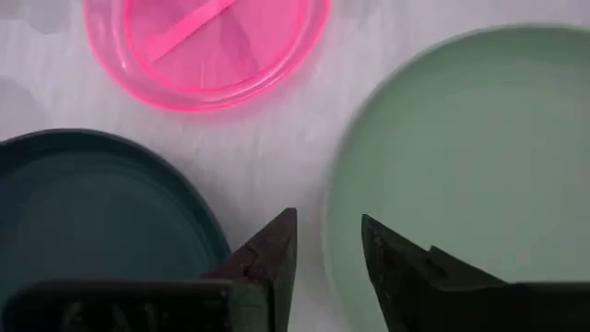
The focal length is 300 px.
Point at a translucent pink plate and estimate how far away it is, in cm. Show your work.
Pixel: (195, 53)
Opposite edges: (96, 55), (304, 55)
Size in the image = 304 - 96 = 208 px
Actual size ≈ 13.6 cm
Distance from the camera = focal length × actual size / size in the image = 300 × 13.6 / 208 = 19.6 cm
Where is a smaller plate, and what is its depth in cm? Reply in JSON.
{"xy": [107, 218], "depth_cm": 17.5}
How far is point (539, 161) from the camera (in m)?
0.162
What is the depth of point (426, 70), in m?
0.176
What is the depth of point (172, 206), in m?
0.163
